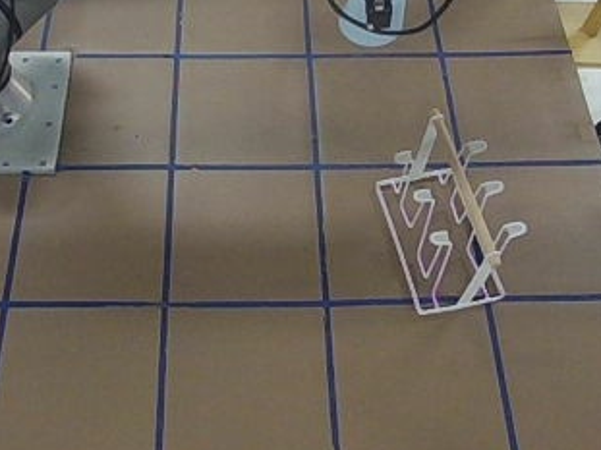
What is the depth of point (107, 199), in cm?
115.3
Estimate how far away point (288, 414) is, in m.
0.982
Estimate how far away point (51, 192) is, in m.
1.161
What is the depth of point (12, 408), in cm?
98.7
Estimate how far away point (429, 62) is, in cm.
128.8
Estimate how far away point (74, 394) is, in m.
0.999
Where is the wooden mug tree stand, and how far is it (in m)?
(600, 29), 1.394 m
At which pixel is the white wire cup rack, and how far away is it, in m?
(435, 211), 1.139 m
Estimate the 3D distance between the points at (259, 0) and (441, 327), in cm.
70.4
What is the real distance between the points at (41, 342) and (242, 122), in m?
0.489
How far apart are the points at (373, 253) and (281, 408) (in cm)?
27.9
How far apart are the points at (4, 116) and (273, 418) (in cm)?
64.4
